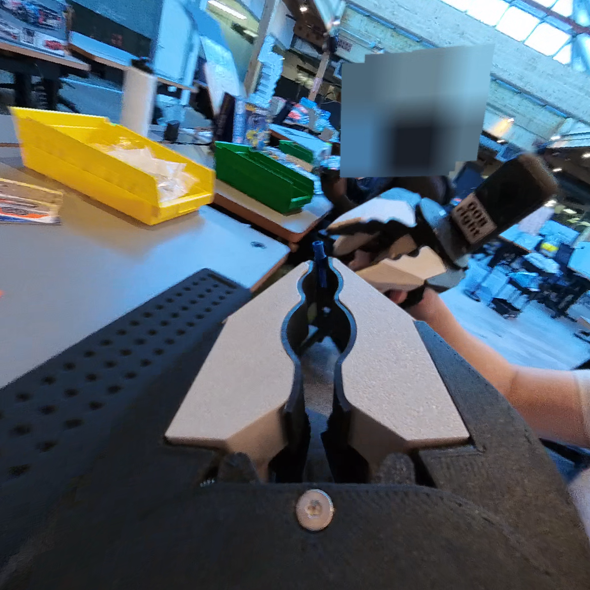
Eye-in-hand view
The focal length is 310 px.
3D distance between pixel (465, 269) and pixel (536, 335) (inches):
161.7
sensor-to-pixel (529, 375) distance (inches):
15.9
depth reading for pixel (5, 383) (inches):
12.2
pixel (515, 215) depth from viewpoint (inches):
9.2
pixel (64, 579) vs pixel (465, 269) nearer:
pixel (64, 579)
